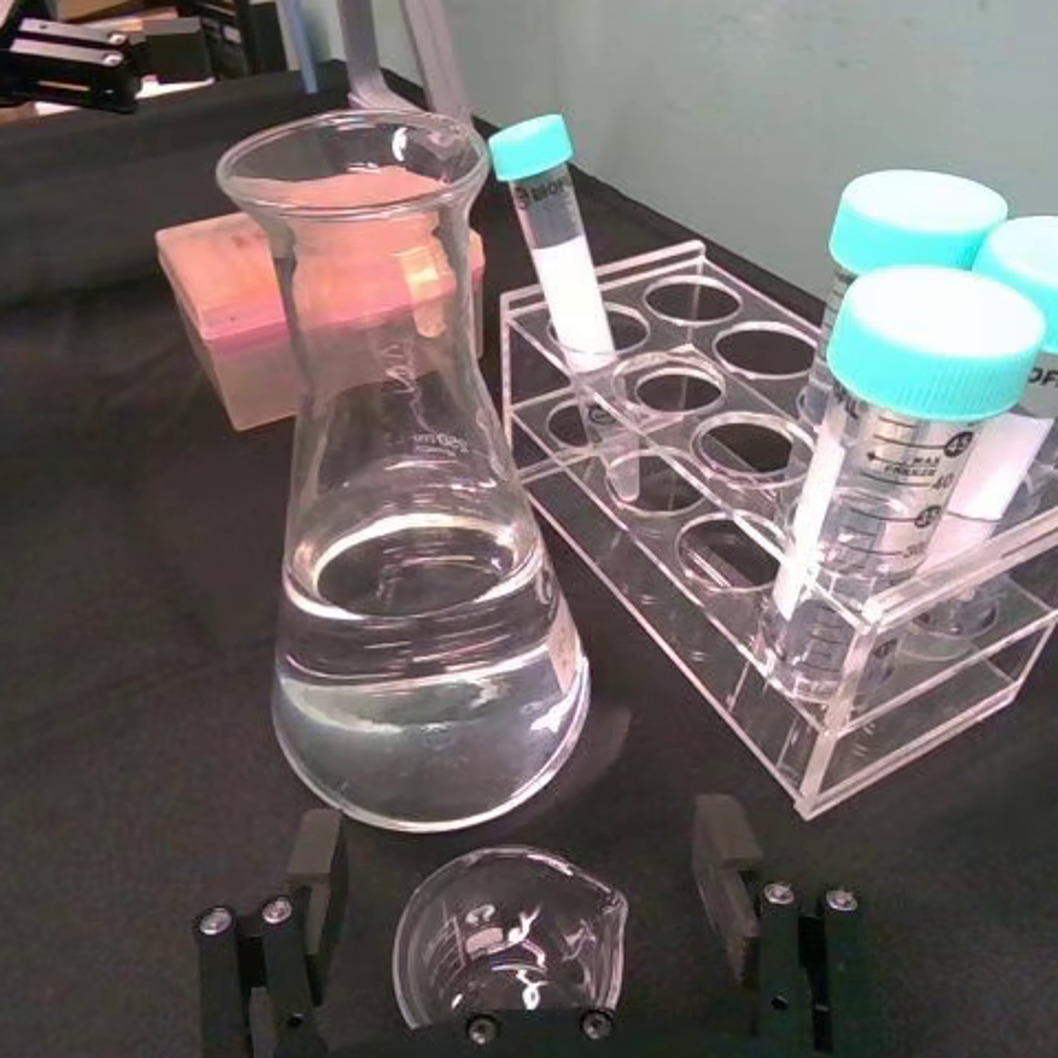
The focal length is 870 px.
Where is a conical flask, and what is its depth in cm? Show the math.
Position in the image: (428, 660)
Edge pixels: (371, 113), (444, 828)
Span in pixels = √((444 - 371)² + (828 - 113)²) = 719 px
Physical span ≈ 15.7 cm
Depth = focal length · physical span / span in pixels = 870 · 15.7 / 719 = 19.0 cm
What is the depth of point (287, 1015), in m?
0.116
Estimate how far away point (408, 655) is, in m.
0.186
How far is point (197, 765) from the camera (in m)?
0.233
